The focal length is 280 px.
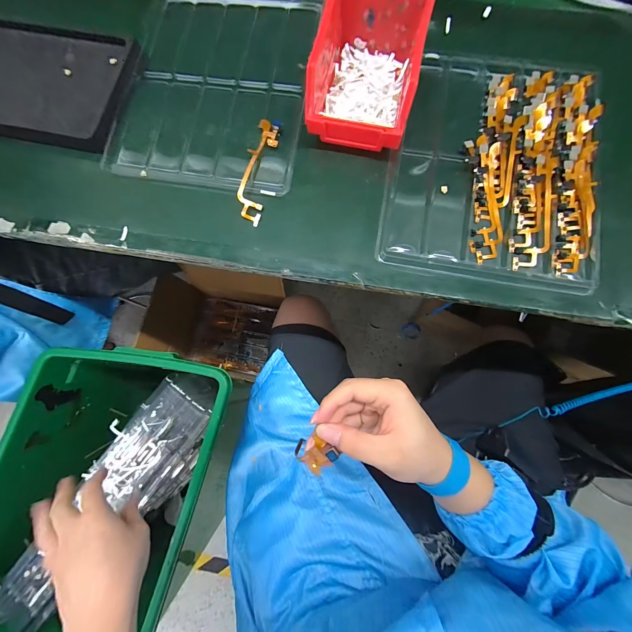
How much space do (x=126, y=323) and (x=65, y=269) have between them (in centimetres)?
60.1

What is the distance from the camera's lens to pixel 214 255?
1.016 ft

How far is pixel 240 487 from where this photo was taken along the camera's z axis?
17.83 inches

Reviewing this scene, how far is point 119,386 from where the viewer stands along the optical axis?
57.8 cm

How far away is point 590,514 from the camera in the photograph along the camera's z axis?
3.419ft

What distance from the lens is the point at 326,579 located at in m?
0.315

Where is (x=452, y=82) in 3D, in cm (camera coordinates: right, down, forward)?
(16.8, -28.8, 34.6)

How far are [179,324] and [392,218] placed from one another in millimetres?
716

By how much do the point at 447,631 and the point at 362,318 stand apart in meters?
0.855

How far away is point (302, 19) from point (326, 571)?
2.223 feet

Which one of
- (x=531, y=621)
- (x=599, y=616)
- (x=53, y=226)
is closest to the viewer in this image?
(x=531, y=621)

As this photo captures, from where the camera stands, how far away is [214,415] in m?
0.413

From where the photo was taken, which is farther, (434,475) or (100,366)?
(100,366)

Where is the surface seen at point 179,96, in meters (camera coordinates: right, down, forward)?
(-0.171, -0.274, 0.351)

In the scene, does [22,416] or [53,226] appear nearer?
[53,226]

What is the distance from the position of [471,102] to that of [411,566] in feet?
1.774

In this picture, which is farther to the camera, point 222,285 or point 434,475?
point 222,285

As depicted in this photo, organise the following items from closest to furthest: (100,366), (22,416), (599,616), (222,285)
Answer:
1. (599,616)
2. (22,416)
3. (100,366)
4. (222,285)

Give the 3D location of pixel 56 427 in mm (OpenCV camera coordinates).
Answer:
(-443, 190, 480)

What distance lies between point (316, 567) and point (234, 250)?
1.230 ft

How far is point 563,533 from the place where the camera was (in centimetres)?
25.7

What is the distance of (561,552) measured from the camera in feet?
0.795

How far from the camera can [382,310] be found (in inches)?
41.38
